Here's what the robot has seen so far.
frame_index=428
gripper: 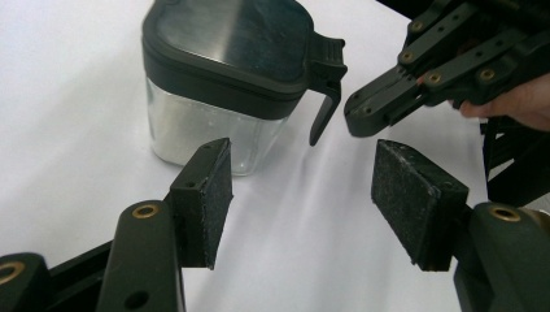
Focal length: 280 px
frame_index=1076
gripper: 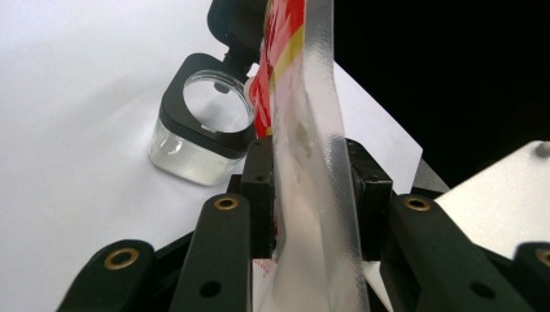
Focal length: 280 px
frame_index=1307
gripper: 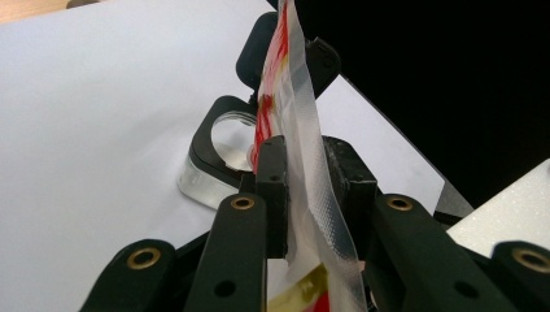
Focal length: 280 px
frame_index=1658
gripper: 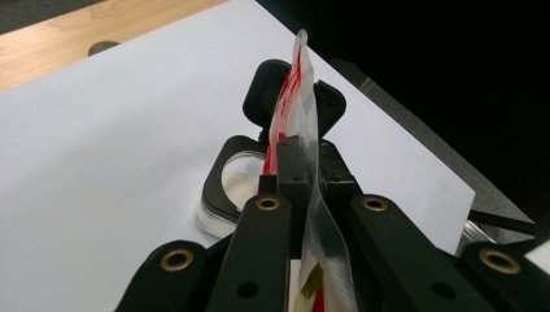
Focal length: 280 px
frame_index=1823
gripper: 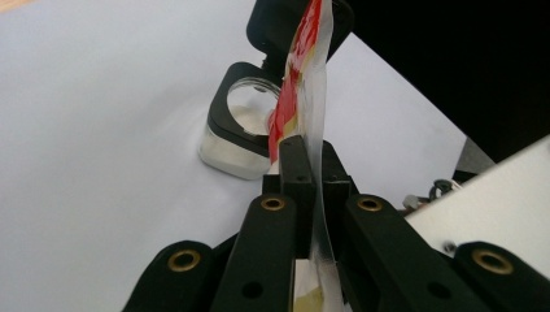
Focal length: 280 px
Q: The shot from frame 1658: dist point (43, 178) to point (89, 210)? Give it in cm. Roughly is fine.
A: My estimate is 5 centimetres.
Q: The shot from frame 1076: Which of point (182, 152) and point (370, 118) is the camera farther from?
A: The farther one is point (370, 118).
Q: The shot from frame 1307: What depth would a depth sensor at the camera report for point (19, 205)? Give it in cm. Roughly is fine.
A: 22 centimetres, roughly.
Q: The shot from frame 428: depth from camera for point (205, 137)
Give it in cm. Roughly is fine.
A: Estimated at 15 centimetres.
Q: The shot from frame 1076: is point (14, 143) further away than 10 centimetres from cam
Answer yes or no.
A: Yes.
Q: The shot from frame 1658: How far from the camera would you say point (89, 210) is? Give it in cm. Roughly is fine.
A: I'd estimate 26 centimetres.
